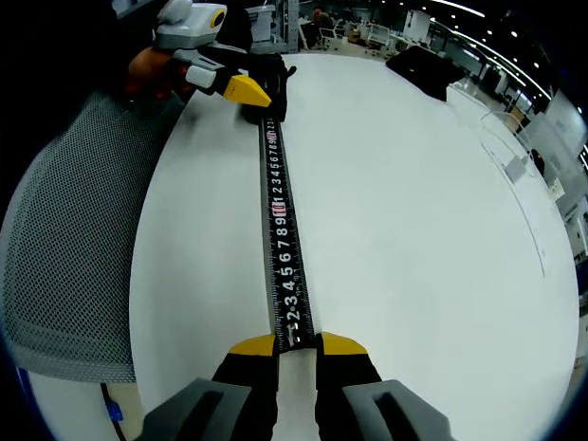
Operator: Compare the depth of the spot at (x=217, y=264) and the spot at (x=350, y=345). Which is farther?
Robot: the spot at (x=217, y=264)
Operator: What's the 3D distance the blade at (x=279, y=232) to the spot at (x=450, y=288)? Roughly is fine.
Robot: 6 inches
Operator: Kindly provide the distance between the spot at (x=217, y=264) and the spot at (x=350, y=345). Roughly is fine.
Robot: 4 inches
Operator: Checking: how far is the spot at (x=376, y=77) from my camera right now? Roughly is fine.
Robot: 12 inches
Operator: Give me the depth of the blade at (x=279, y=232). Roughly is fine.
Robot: 6 inches
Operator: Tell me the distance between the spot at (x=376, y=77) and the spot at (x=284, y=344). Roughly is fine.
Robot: 18 inches
